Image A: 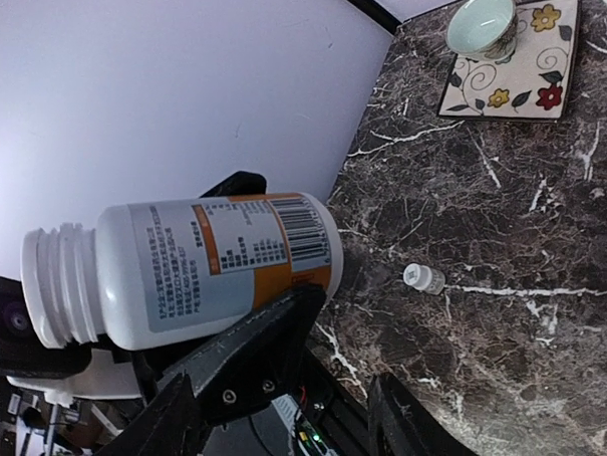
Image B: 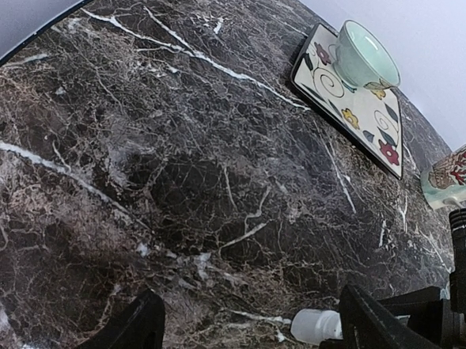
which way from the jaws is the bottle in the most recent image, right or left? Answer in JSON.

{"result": "right"}

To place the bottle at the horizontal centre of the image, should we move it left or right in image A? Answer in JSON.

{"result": "right"}

